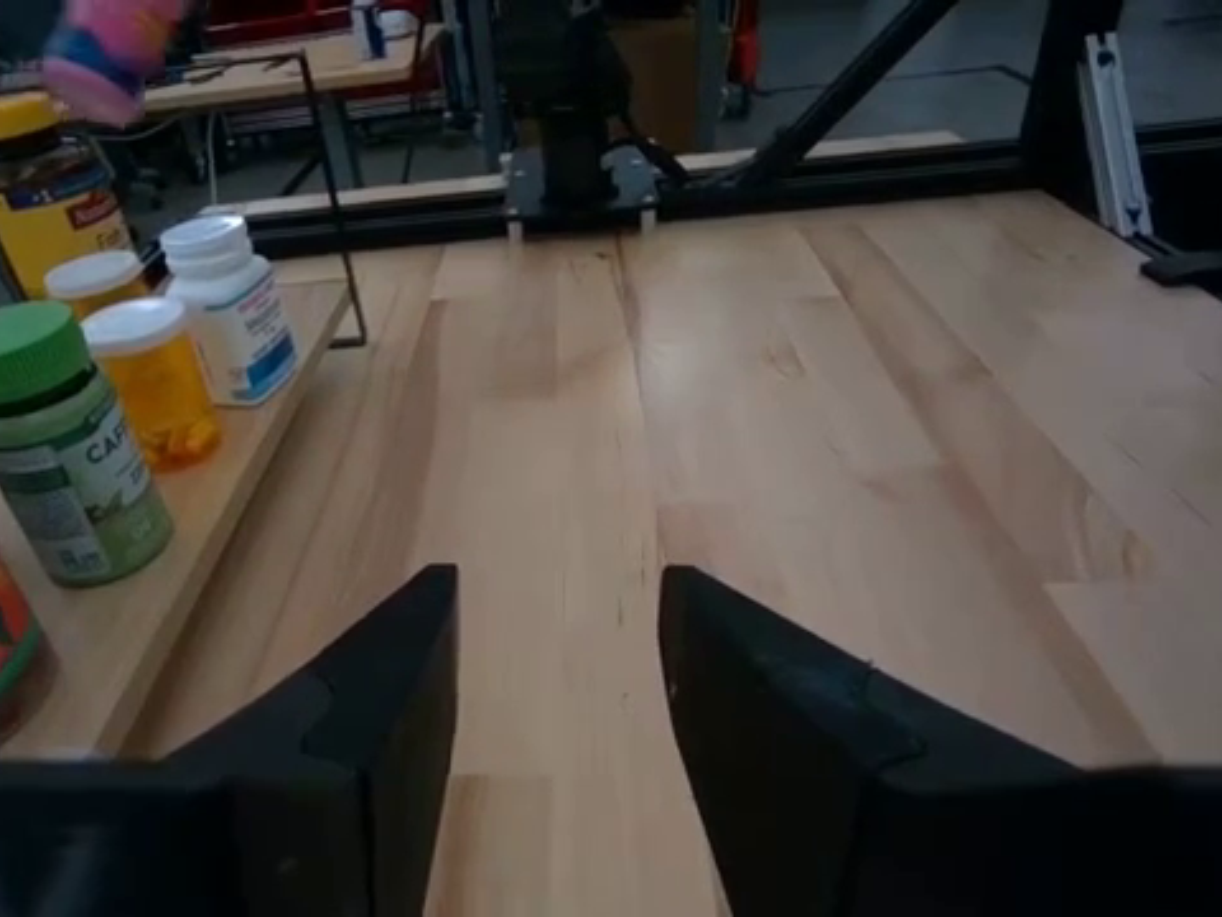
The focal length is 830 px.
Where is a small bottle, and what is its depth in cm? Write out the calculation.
Position in the image: (138, 332)
Edges: (124, 304), (201, 457)
Size in the image = sqrt((201 - 124)**2 + (457 - 304)**2) = 171 px
Real size ~ 7.1 cm
Depth = focal length * real size / size in the image = 830 * 7.1 / 171 = 34.5 cm
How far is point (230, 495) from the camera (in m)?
0.346
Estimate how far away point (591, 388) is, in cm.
46.7
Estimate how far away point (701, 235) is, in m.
0.642
